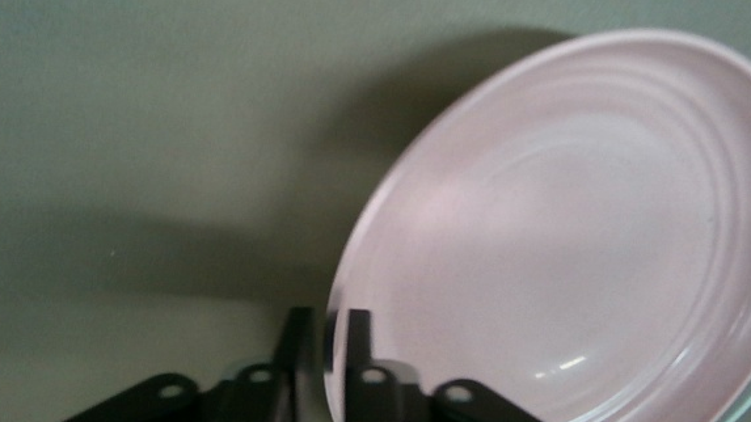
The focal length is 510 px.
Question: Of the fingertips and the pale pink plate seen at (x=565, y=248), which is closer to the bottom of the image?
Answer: The fingertips are closer to the bottom edge than the pale pink plate seen at (x=565, y=248).

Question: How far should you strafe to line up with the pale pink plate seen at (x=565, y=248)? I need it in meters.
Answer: Roughly 0.087 meters to the right.

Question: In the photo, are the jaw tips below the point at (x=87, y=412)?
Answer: No.

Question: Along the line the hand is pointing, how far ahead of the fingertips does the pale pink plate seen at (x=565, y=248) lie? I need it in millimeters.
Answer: I'd say 31 millimeters.

